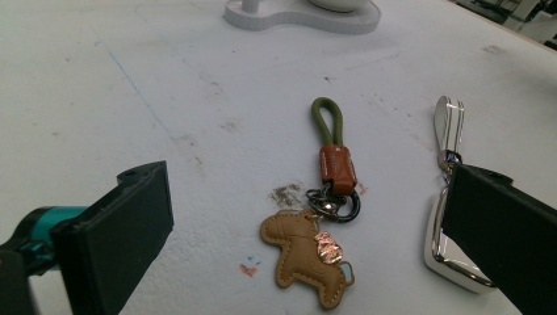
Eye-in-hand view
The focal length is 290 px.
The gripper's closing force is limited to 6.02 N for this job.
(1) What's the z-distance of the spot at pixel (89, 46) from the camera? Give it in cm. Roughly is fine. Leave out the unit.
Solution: 25
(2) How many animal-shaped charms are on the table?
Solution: There is one animal-shaped charm on the table.
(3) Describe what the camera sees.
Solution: A keychain with a tan animal-shaped charm and a green cord loop lies on a scuffed white surface between two black gripper fingers. A shiny silver object lies to the right, partly hidden by a finger. Part of a pale grey base is visible at the top.
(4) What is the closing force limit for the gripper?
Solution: 6.02 N
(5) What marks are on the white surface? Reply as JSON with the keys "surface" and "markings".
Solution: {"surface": "white", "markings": ["dark smudges", "thin blue line", "small red and blue marks"]}
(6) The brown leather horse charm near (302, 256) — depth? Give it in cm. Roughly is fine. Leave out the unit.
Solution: 15
